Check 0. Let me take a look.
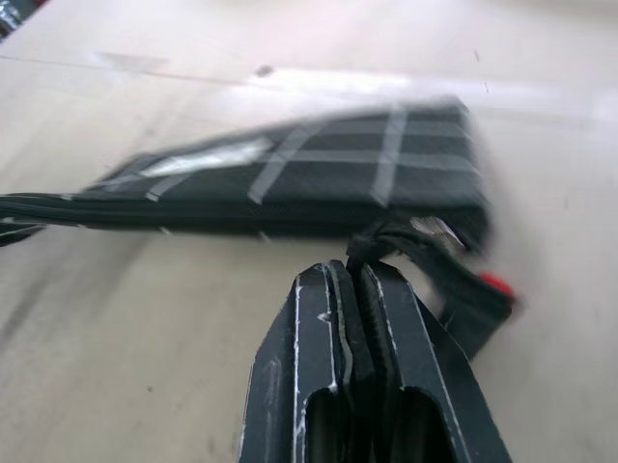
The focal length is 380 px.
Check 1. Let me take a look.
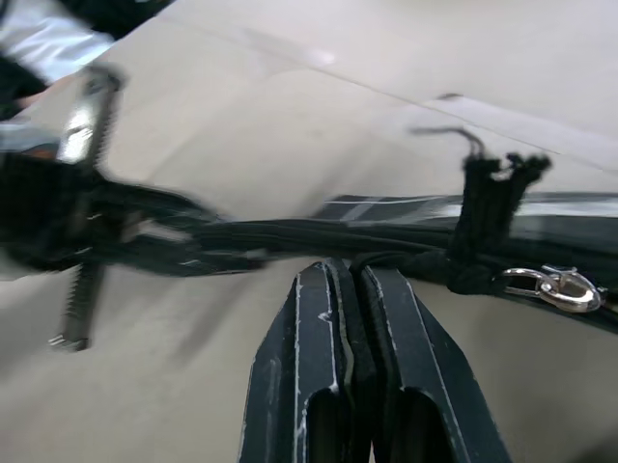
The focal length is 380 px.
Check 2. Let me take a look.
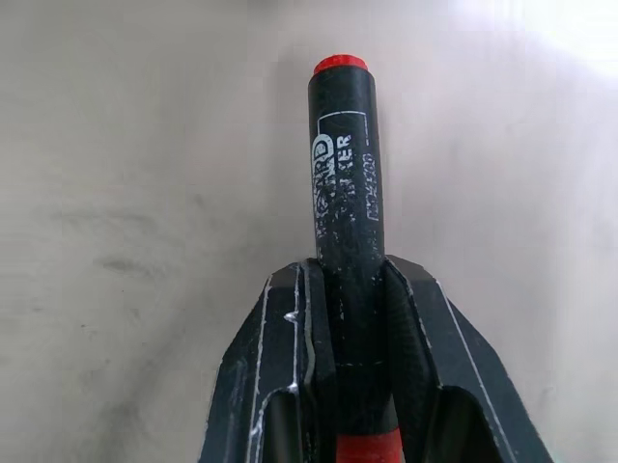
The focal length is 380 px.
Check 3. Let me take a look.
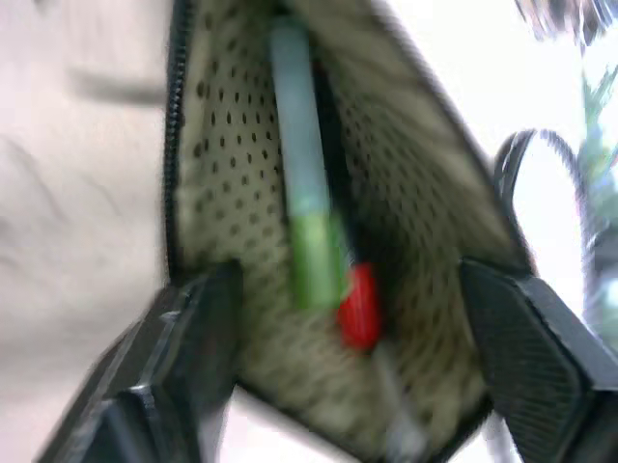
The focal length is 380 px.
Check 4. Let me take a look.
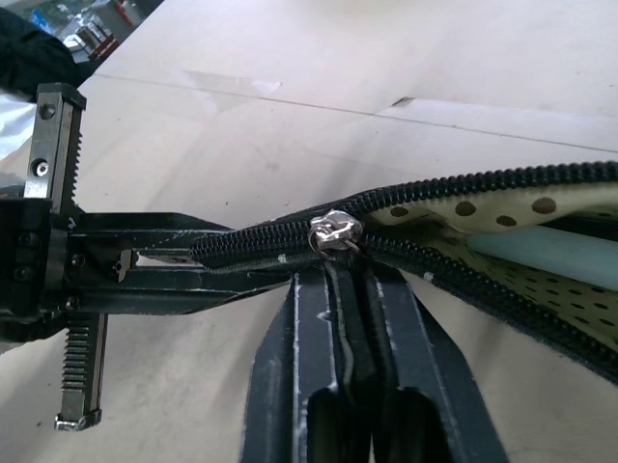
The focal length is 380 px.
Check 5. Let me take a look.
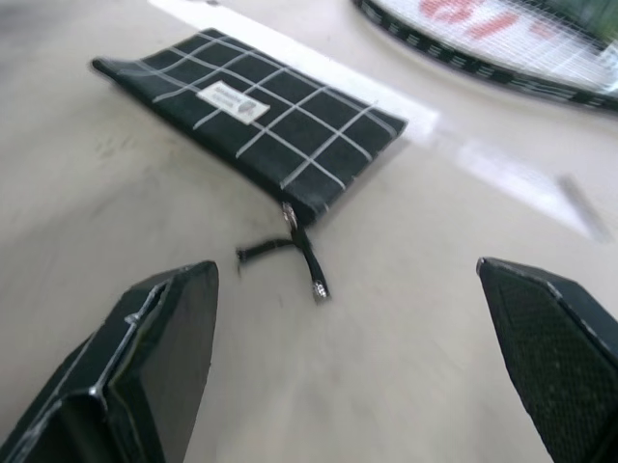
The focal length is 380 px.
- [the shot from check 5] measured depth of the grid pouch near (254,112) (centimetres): 25
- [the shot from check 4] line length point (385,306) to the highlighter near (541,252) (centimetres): 4
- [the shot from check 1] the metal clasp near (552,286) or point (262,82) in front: metal clasp near (552,286)
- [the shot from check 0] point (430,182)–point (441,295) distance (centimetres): 5
